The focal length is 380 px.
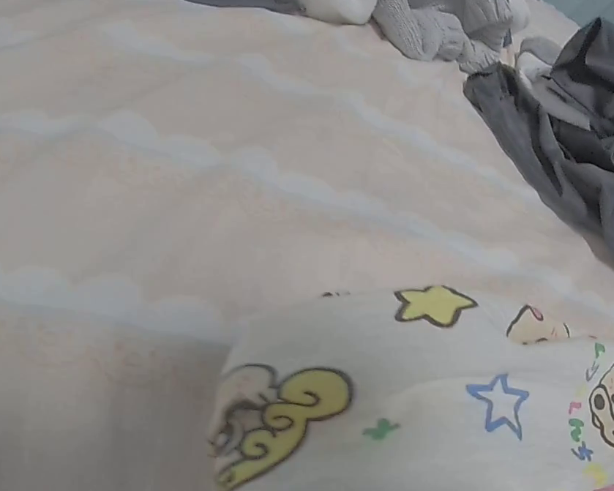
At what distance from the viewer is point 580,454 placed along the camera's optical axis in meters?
0.087

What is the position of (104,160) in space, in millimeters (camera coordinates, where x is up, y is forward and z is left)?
(38, 163, 86)

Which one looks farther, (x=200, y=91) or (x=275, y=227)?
(x=200, y=91)

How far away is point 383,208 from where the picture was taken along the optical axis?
189 millimetres

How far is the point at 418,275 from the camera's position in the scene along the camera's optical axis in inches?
6.74

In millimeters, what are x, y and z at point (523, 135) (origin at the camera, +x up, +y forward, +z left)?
(96, 272, -162)

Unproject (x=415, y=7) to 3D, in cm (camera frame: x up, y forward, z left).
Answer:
(20.2, 29.7, -7.6)

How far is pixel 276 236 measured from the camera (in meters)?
0.162

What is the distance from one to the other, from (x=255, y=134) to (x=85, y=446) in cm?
14.9

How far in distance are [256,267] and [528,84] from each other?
334 millimetres

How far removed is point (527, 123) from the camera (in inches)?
11.07

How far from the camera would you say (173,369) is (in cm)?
12.2

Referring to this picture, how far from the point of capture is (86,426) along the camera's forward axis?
0.105 metres

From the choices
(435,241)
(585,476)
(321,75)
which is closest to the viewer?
(585,476)

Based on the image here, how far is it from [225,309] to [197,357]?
21mm

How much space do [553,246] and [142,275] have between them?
0.772 feet

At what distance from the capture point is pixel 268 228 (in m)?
0.164

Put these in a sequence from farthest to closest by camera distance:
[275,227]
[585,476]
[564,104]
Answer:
[564,104], [275,227], [585,476]

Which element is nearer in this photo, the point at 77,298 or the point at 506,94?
the point at 77,298

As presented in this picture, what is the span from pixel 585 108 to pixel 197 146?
291 mm

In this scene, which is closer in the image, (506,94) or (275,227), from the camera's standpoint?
(275,227)

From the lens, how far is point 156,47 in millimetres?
215

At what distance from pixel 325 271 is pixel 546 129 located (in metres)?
0.250
